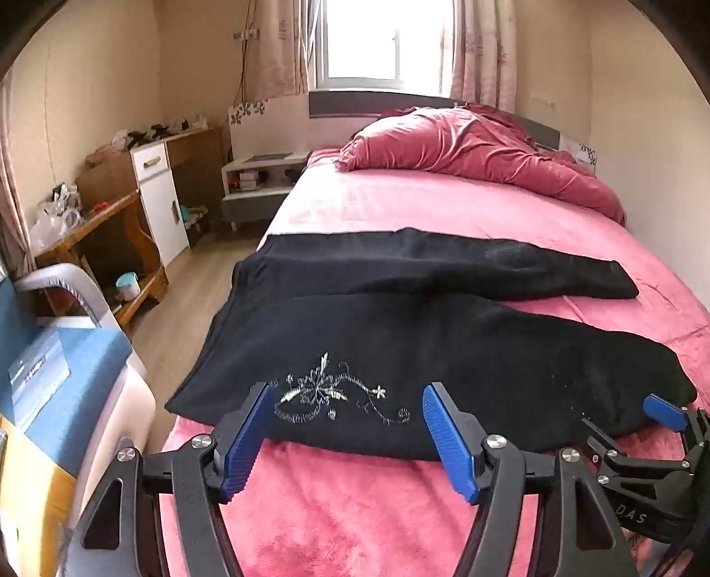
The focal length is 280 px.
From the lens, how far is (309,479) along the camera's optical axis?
0.614 ft

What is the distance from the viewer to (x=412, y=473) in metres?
0.190

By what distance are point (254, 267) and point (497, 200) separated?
0.769 meters

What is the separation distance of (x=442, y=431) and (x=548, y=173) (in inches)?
52.79

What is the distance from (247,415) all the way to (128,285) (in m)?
1.186

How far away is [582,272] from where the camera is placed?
0.398m

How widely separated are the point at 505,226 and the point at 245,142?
1697 millimetres

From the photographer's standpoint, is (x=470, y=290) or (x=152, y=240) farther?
(x=152, y=240)

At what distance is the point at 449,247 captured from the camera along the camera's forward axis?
45.5 centimetres

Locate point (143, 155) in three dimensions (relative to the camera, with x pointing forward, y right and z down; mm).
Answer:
(905, -983, -651)

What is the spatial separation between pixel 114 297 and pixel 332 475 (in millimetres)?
1274

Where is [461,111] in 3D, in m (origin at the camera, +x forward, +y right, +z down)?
(1.150, 0.556, -0.933)

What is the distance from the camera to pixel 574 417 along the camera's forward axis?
0.682ft

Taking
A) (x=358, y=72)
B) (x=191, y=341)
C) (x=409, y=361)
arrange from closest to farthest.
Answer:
(x=409, y=361), (x=191, y=341), (x=358, y=72)

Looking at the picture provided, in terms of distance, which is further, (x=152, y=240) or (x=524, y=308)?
(x=152, y=240)

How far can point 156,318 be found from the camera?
998 millimetres

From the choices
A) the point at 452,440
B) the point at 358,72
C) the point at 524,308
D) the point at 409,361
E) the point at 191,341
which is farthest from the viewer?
the point at 358,72

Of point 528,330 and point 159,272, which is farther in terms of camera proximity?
point 159,272

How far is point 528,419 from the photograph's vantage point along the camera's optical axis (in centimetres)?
21.8

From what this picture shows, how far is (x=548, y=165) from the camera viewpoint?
96.1cm

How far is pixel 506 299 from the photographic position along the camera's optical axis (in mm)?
361

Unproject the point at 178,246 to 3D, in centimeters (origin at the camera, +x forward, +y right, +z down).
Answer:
(130.6, -97.9, -24.9)

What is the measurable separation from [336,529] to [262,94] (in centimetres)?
201.1
